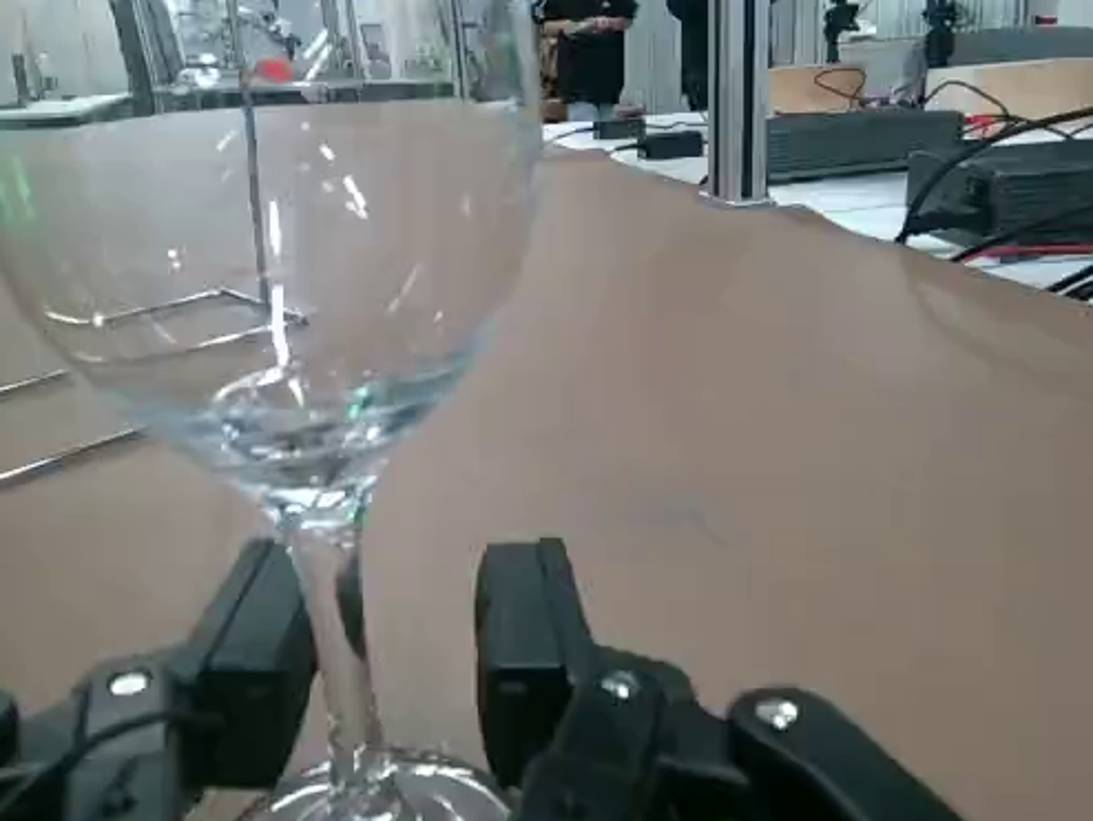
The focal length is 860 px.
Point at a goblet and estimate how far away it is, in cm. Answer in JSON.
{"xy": [237, 23], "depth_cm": 9.7}
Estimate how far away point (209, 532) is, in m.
0.30
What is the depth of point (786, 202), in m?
0.84
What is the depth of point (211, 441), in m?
0.11
